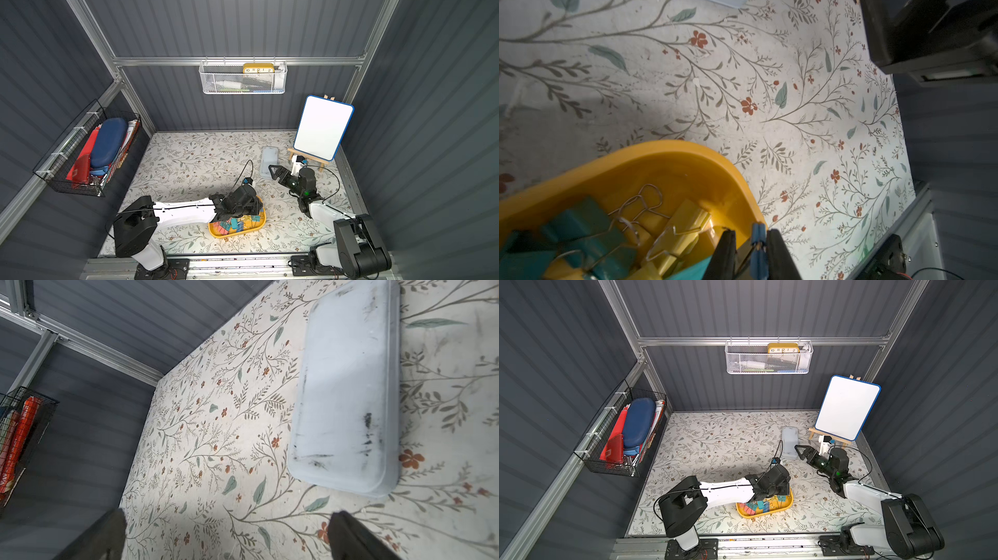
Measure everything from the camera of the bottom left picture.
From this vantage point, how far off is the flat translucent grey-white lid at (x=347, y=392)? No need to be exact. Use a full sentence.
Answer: The depth of the flat translucent grey-white lid at (x=347, y=392) is 20 centimeters.
